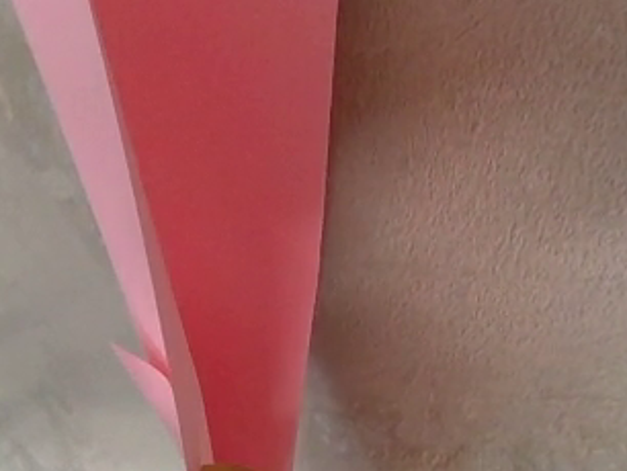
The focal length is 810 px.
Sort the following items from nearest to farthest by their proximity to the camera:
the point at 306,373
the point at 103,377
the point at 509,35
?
1. the point at 509,35
2. the point at 306,373
3. the point at 103,377

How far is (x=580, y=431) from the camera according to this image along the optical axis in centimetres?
13.1

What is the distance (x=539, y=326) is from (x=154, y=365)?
125 mm

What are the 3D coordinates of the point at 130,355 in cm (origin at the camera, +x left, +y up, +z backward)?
(5.4, -3.5, -23.3)

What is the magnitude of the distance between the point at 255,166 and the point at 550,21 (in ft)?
0.19

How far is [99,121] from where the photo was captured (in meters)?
0.19

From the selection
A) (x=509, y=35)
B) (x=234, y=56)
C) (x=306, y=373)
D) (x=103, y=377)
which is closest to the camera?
(x=509, y=35)

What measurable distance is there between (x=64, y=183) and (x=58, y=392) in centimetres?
11.3

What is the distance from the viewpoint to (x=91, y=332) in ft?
0.81

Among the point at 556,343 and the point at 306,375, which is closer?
the point at 556,343

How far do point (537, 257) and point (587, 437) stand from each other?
0.102 ft

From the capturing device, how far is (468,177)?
123mm

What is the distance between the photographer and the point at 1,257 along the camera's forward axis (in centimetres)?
27.1

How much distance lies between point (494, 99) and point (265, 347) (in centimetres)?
6.6

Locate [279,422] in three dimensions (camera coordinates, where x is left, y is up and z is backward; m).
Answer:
(0.007, -0.036, -0.158)

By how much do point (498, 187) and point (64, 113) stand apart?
0.12m

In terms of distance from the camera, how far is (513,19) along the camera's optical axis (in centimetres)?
10.6

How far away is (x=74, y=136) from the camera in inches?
7.73

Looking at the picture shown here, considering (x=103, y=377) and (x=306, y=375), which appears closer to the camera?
(x=306, y=375)

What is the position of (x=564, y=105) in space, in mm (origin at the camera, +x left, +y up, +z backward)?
(-32, 17, -108)

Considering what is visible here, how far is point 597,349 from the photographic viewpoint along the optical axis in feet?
0.40

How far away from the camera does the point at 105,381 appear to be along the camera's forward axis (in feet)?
0.84

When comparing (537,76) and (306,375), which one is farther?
(306,375)
